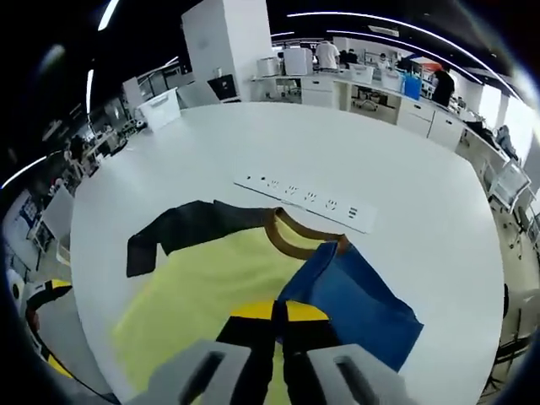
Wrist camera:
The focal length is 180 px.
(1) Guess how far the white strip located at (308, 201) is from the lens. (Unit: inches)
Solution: 12.9
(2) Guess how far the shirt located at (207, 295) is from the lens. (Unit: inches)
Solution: 9.0
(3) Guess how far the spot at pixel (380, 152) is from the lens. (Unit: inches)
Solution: 16.7
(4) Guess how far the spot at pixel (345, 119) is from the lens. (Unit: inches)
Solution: 23.1
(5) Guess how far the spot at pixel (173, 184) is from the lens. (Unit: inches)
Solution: 16.5
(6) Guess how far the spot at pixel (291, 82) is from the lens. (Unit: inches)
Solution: 108.9
